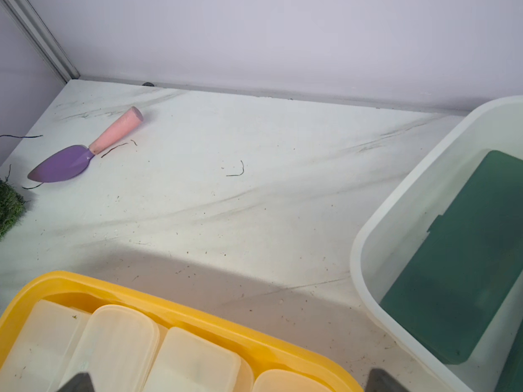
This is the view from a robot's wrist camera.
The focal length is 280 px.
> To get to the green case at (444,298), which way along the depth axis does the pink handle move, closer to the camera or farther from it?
closer
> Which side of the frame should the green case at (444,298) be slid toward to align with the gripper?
left
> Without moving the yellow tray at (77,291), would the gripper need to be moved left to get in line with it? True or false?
True
